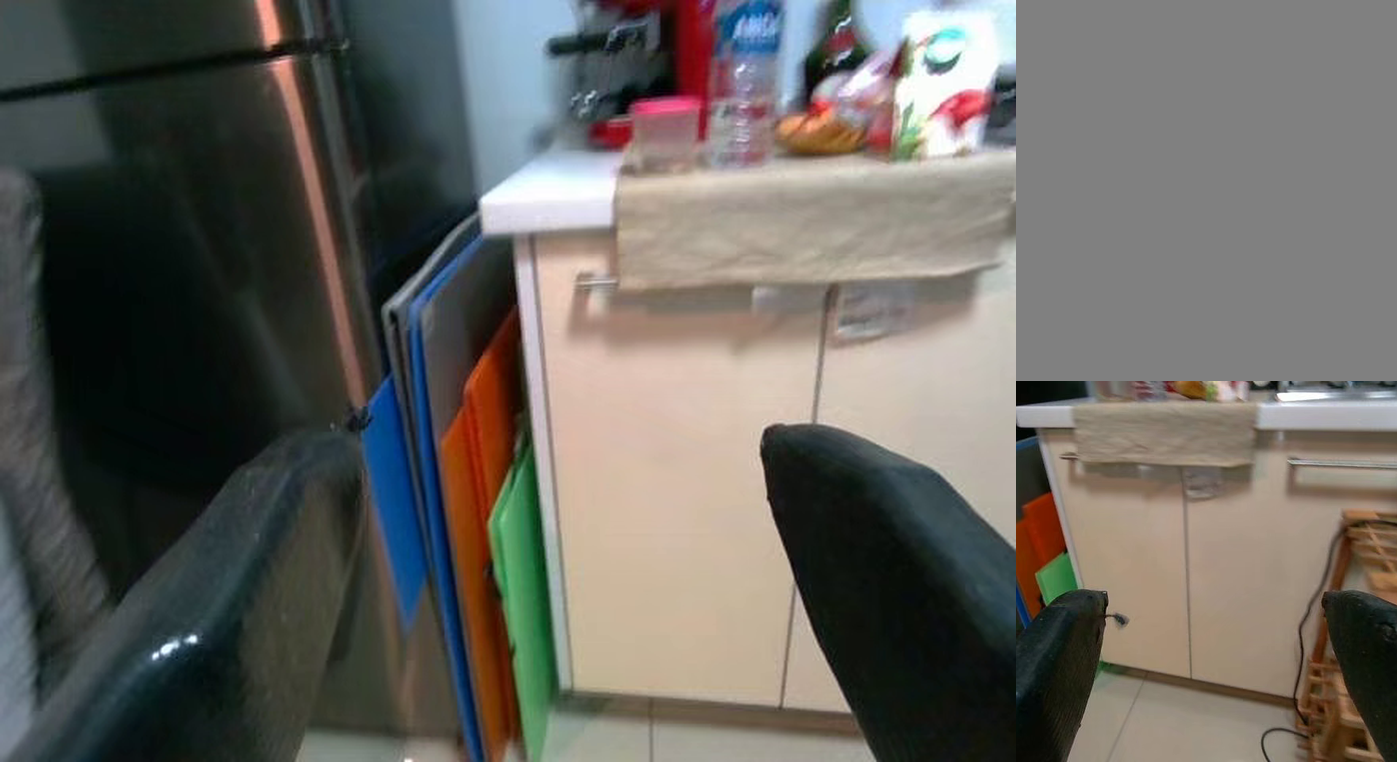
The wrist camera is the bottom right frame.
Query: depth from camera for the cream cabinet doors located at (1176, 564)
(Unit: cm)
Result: 73.4 cm
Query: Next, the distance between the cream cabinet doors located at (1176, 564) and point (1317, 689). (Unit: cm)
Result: 45.4 cm
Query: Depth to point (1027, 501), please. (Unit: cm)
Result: 71.1 cm
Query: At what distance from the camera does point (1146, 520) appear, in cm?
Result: 69.5 cm
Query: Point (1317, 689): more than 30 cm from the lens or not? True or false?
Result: true
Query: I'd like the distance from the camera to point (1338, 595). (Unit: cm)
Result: 9.9 cm
